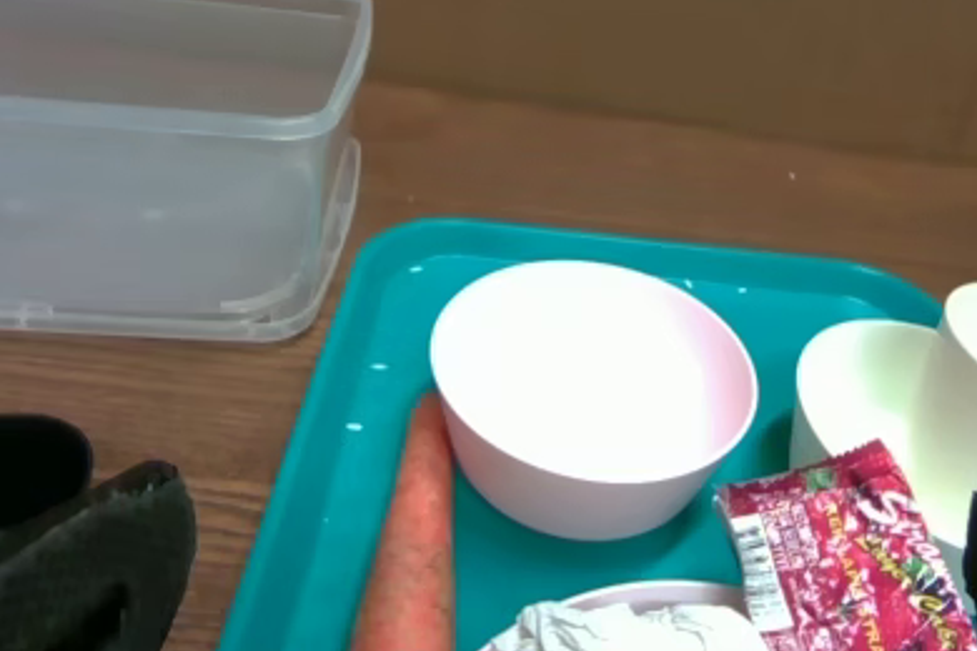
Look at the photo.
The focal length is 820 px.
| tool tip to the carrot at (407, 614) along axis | 84 mm |
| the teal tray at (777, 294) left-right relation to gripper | right |
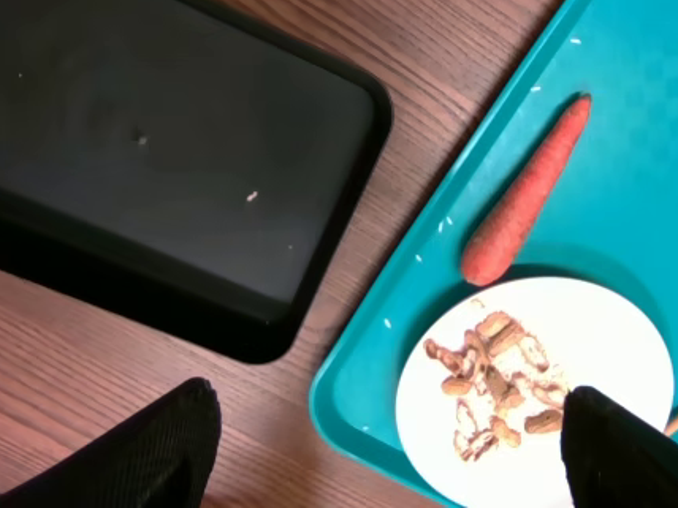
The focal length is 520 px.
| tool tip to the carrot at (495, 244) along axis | 202 mm |
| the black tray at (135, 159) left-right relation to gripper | left |
